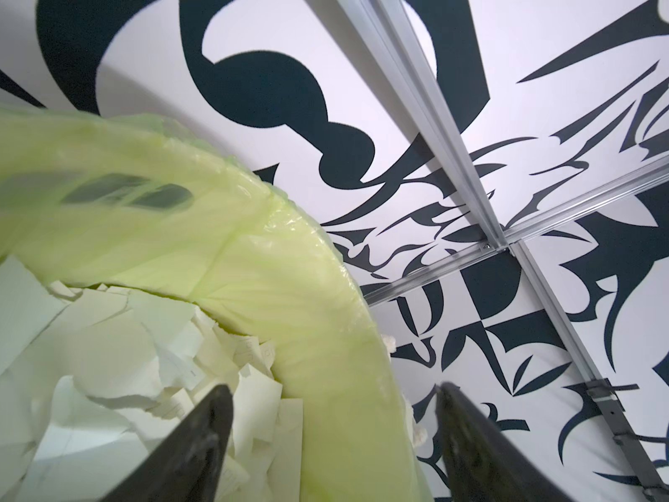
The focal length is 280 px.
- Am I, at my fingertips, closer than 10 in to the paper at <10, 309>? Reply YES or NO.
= YES.
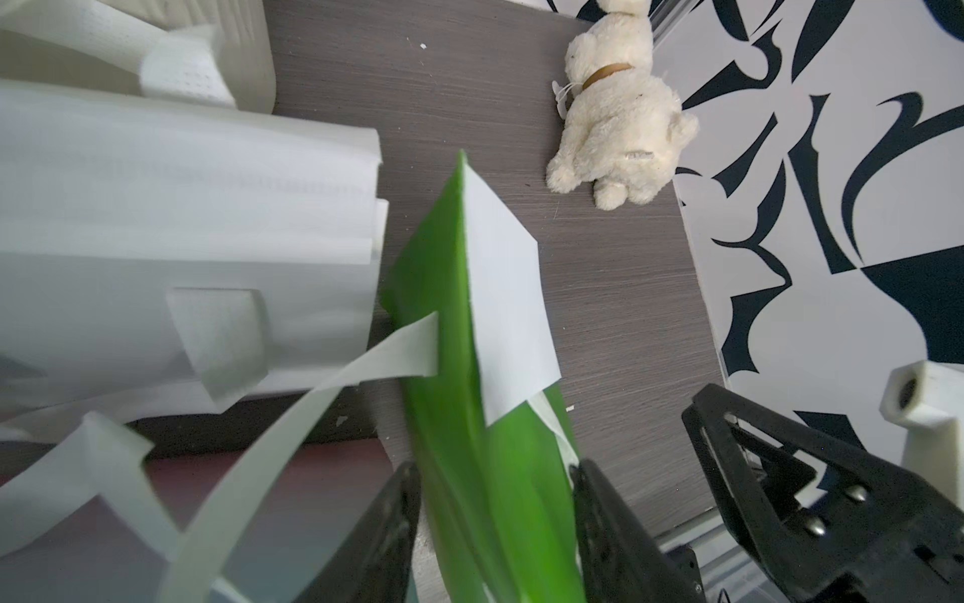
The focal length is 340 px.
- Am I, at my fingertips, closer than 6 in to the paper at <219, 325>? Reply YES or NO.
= YES.
